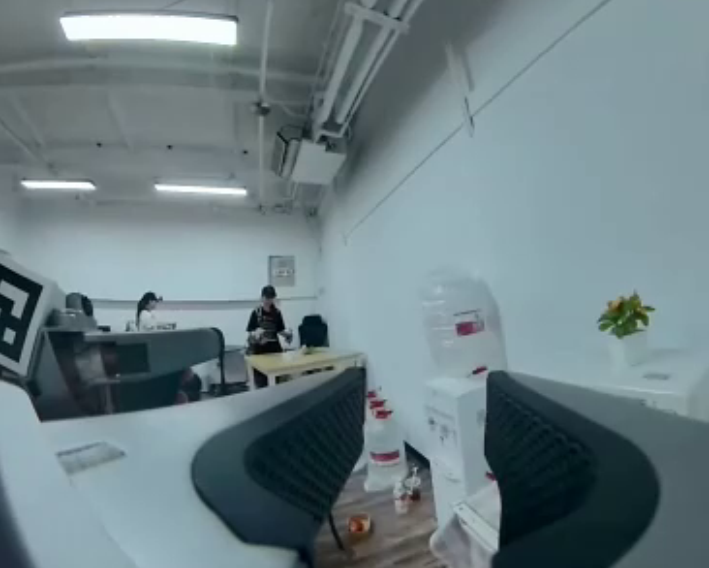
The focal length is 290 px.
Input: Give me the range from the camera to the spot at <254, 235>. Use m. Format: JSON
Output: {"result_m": 5.00}
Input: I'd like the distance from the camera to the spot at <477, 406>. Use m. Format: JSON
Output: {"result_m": 1.11}
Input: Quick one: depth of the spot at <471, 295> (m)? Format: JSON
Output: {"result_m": 1.24}
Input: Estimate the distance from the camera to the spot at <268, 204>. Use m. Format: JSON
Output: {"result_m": 4.97}
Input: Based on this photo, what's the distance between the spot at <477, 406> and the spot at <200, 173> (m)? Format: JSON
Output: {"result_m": 4.56}
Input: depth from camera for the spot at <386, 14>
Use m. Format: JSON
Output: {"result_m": 1.17}
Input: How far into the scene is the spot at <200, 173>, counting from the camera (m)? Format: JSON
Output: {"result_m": 4.07}
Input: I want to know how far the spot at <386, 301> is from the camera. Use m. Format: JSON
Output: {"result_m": 2.46}
